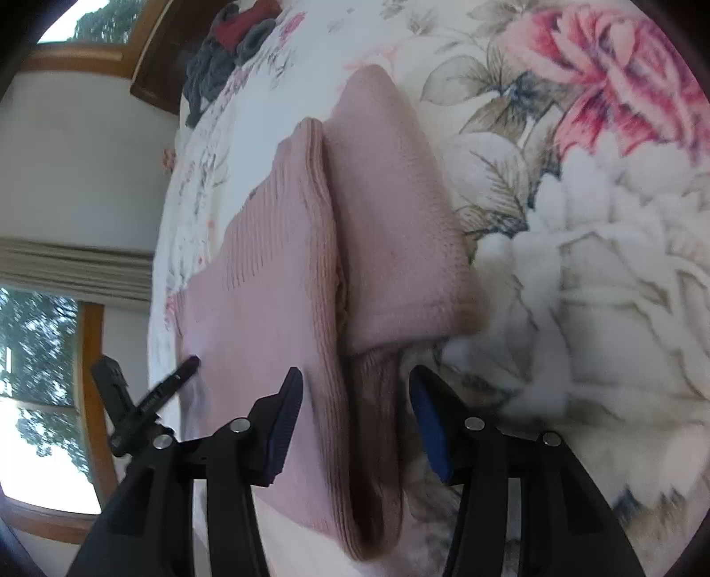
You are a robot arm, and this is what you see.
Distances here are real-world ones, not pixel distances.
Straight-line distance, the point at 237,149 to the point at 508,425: 18.4 inches.
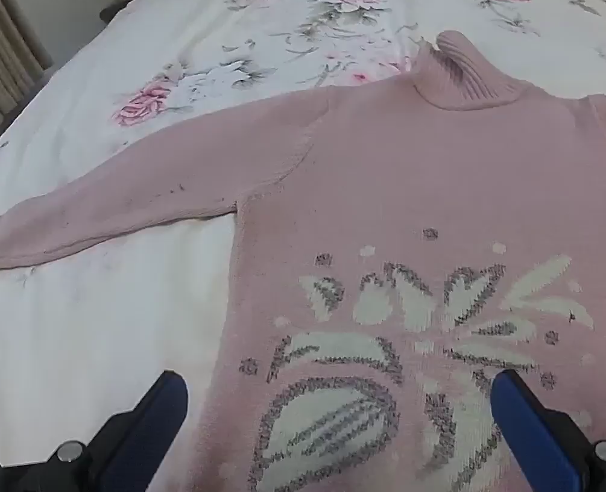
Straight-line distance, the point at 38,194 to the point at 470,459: 21.0 inches.
